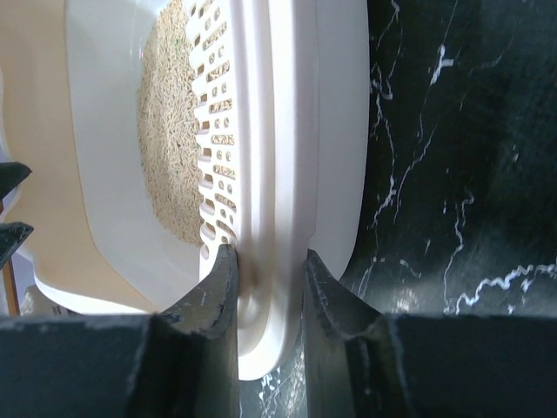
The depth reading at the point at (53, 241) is 0.307 metres.
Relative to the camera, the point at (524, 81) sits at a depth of 0.131 metres.
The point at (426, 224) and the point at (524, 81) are 0.072 metres apart.
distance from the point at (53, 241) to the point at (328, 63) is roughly 0.298 metres
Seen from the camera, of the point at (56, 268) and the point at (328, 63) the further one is the point at (56, 268).
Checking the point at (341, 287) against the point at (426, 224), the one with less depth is the point at (341, 287).
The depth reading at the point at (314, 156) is 0.123 metres.
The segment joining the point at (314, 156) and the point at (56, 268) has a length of 0.254 metres.
